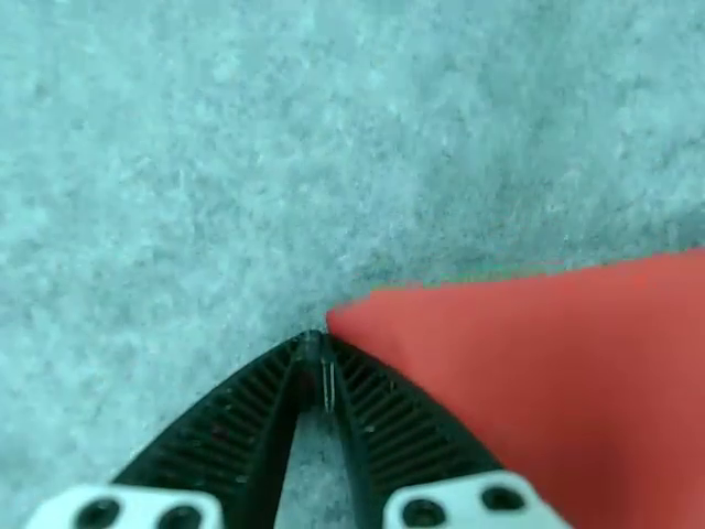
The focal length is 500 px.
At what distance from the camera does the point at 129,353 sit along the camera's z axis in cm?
11.6

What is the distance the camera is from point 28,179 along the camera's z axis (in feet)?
0.375

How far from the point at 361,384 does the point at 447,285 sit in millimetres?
35

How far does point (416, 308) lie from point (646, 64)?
3.57 inches

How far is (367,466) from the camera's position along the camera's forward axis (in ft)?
0.276

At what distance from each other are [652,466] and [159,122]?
0.147 meters

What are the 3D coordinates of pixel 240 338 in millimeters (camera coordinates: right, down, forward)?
(-24, 19, 119)

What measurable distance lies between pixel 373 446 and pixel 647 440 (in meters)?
0.081

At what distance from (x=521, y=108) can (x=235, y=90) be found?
0.072 metres

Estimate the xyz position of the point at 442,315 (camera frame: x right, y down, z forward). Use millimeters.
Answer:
(24, 13, 118)

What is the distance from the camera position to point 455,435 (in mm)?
91

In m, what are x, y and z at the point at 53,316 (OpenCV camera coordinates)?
(-0.065, 0.013, 0.114)

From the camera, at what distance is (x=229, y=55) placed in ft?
0.394

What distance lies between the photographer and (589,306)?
123 millimetres

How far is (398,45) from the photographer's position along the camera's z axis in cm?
12.5

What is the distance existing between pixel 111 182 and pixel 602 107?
0.124 metres

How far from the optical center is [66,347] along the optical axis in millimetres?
115

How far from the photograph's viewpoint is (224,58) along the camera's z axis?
0.393ft
